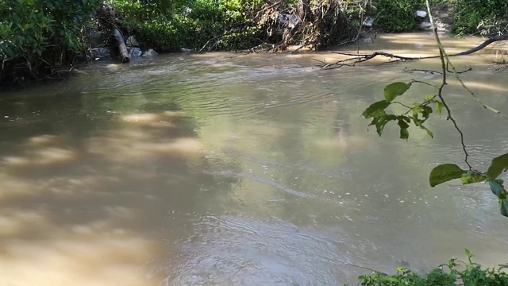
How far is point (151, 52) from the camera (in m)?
11.617
